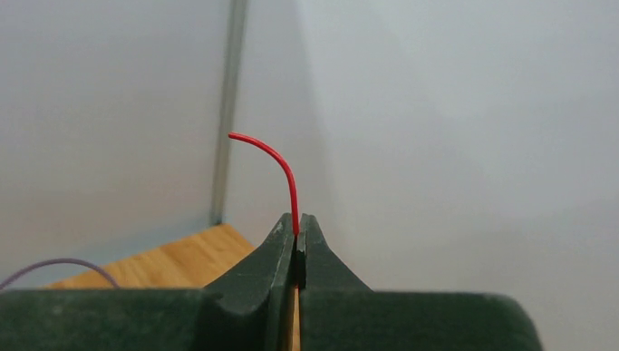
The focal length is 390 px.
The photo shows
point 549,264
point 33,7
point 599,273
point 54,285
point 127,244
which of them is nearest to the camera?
point 599,273

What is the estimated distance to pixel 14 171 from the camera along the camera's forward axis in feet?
2.461

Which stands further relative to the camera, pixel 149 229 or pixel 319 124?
pixel 149 229

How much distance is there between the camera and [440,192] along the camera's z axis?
2.204 ft

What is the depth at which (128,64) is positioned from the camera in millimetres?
812

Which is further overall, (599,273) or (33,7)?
(33,7)

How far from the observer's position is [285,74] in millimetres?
873

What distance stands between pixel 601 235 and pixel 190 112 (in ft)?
2.812

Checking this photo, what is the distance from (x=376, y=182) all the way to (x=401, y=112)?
0.147 meters

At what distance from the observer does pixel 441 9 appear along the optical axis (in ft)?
1.983

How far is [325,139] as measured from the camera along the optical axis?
82.9cm

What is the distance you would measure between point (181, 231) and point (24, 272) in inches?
14.70

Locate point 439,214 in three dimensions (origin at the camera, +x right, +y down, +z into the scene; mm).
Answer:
(228, 68, 682)

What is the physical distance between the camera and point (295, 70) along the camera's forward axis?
0.847m

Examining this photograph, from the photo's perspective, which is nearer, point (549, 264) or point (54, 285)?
point (549, 264)

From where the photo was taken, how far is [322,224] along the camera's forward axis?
890 millimetres

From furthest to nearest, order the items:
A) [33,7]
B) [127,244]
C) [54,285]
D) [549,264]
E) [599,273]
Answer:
[127,244] → [54,285] → [33,7] → [549,264] → [599,273]

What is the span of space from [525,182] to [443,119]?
0.522 feet

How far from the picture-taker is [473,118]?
23.88 inches

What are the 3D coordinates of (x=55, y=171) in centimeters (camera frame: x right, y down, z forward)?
(-52.3, -0.8, 80.4)

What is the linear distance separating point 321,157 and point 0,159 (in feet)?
2.009

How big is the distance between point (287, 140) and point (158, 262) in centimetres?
44.7

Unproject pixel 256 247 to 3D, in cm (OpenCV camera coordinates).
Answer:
(-14.8, 19.9, 109.1)
